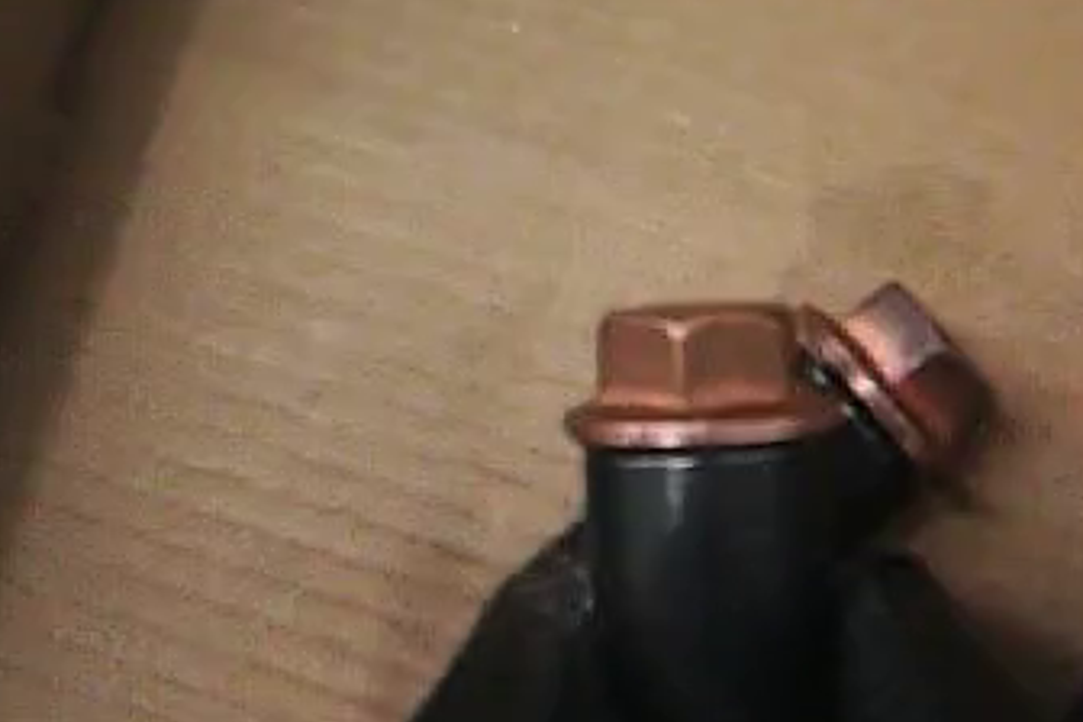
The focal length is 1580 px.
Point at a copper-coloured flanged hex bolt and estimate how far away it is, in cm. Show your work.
Position in the image: (688, 372)
Edge pixels: (697, 303), (706, 445)
Size in pixels = sqrt((706 - 697)**2 + (445 - 303)**2) = 142 px
Physical size ~ 1.0 cm
Distance = focal length * physical size / size in pixels = 1580 * 1.0 / 142 = 11.1 cm
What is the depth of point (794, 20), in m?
0.167
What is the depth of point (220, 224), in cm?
16.8
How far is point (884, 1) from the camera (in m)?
0.166
